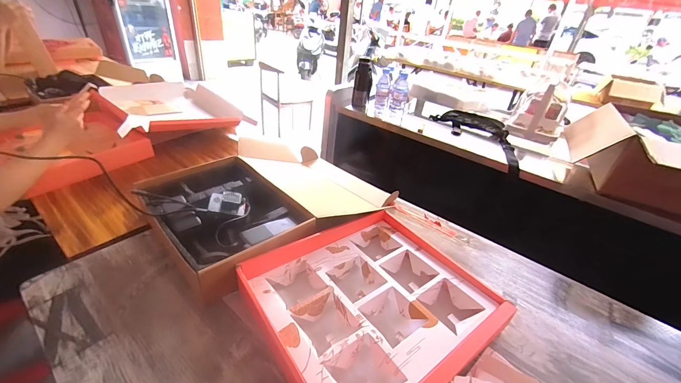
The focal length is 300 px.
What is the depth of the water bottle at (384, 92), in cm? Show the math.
Edges: (387, 66), (381, 118)
Physical span ≈ 22.4 cm
Span in the image = √((387 − 381)² + (118 − 66)²) = 52 px
Distance = focal length × physical span ÷ span in the image = 300 × 22.4 ÷ 52 = 129.2 cm
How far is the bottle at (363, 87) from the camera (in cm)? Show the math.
Edges: (366, 57), (359, 110)
Physical span ≈ 24.2 cm
Span in the image = √((366 − 359)² + (110 − 57)²) = 53 px
Distance = focal length × physical span ÷ span in the image = 300 × 24.2 ÷ 53 = 137.0 cm
